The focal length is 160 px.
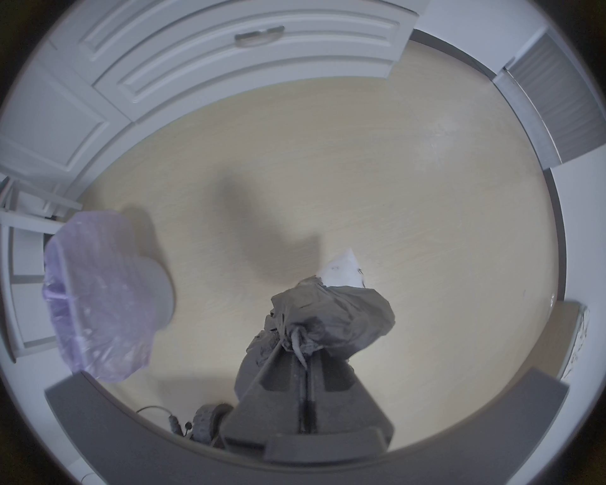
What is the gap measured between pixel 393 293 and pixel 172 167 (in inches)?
23.96

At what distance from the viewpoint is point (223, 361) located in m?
0.30

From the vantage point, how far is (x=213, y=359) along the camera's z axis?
29.6 cm

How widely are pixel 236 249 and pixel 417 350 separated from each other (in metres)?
0.48

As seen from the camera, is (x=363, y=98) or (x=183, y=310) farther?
(x=363, y=98)

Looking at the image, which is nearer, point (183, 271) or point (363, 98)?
point (183, 271)

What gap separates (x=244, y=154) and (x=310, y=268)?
29.0cm

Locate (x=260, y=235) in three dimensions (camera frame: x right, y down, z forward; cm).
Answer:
(-8.2, -1.6, 31.9)

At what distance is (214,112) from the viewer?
34.3cm

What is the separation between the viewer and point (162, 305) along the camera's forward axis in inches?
10.64

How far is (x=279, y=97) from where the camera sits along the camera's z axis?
1.142ft

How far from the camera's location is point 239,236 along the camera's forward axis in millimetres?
319

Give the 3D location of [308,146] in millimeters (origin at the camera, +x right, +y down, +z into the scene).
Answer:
(14, -215, 335)

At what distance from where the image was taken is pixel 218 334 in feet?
0.99

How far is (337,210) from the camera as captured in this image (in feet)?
1.07

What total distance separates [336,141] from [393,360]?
0.52 m

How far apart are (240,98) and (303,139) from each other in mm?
241

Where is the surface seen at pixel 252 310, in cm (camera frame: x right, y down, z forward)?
(-10.1, 13.6, 30.8)

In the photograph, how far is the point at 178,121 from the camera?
34.1 cm

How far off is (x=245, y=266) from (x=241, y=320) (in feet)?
0.37
